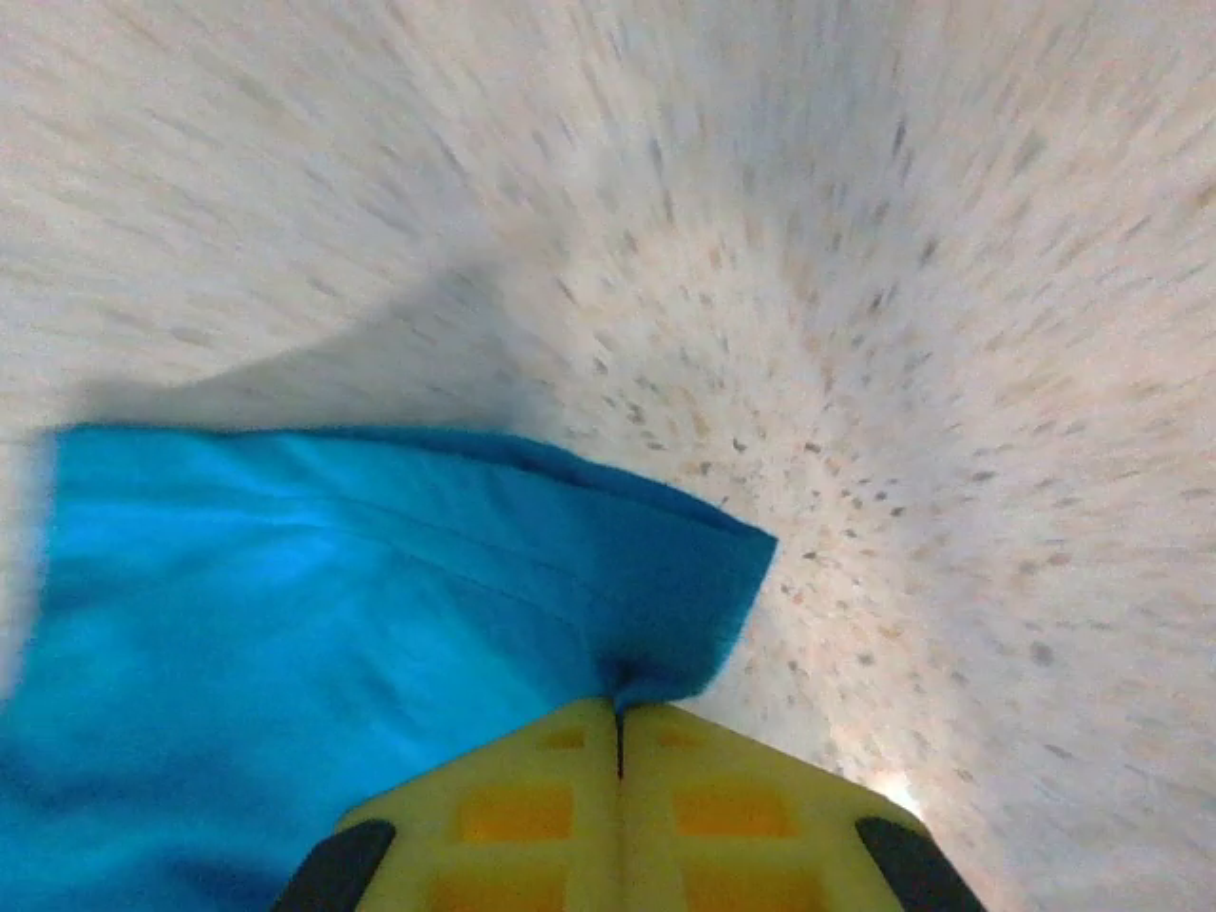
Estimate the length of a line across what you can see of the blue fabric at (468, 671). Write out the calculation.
Physical span ≈ 15.5 cm
Edges: (24, 669), (713, 673)
Apparent span = √((713 - 24)² + (673 - 669)²) = 689 px
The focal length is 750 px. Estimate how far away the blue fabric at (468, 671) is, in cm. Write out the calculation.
Distance = focal length · physical span / apparent span = 750 · 15.5 / 689 = 16.9 cm
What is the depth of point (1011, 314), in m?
0.152
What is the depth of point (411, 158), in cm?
15.3
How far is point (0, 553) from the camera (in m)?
0.165
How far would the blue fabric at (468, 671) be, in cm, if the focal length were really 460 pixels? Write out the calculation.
Distance = focal length · physical span / apparent span = 460 · 15.5 / 689 = 10.3 cm
